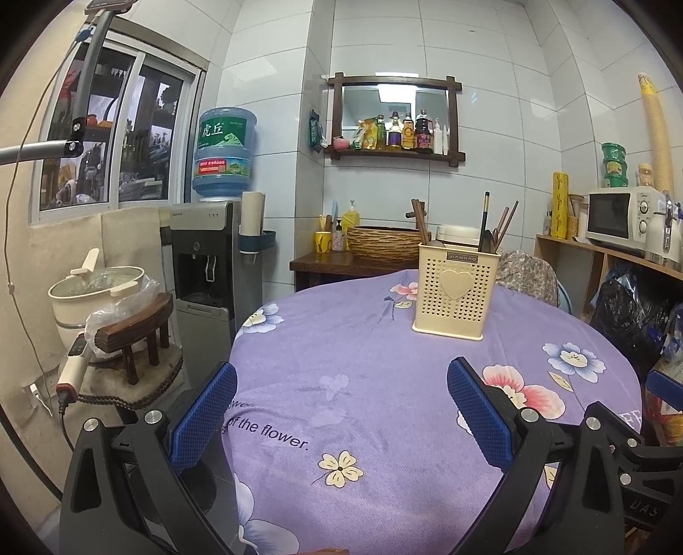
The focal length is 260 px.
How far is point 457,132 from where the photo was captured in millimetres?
1163

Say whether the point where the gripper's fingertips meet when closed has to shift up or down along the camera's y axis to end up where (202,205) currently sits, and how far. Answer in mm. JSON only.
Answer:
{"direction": "up", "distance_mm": 340}

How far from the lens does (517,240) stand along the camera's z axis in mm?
1267

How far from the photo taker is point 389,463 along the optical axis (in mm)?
188

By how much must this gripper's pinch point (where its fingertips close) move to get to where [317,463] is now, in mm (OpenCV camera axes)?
(-21, 119, 58)

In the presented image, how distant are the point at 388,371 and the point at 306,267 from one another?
790mm

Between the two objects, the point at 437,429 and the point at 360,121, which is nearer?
the point at 437,429

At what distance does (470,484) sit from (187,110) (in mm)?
1490

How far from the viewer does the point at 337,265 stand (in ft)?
3.430

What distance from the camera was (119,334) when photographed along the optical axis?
1.088ft

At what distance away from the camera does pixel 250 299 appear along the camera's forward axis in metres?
1.110

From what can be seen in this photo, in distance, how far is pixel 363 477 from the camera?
0.572 ft

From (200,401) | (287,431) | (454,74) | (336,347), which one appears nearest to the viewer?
(200,401)

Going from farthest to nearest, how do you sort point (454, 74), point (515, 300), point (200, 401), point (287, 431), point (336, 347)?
point (454, 74) > point (515, 300) > point (336, 347) > point (287, 431) > point (200, 401)

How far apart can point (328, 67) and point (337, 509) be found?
1840mm

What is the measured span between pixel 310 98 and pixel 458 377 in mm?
1378

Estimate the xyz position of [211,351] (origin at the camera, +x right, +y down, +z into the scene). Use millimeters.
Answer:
(-575, 285, 1029)

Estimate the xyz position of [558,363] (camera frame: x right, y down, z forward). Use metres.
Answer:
(0.363, 0.130, 0.315)

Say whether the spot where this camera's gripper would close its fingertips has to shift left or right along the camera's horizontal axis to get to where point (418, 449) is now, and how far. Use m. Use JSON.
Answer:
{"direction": "right", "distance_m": 0.071}

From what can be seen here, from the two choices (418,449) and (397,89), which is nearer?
(418,449)

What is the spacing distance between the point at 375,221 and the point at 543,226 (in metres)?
1.043

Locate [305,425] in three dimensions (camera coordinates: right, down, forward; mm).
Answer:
(-37, 139, 234)

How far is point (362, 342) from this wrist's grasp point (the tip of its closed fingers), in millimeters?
288

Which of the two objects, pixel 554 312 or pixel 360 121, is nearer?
pixel 554 312

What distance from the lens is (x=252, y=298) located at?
3.671 ft

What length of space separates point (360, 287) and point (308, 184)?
75.3cm

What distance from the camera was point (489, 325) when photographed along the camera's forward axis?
472 mm
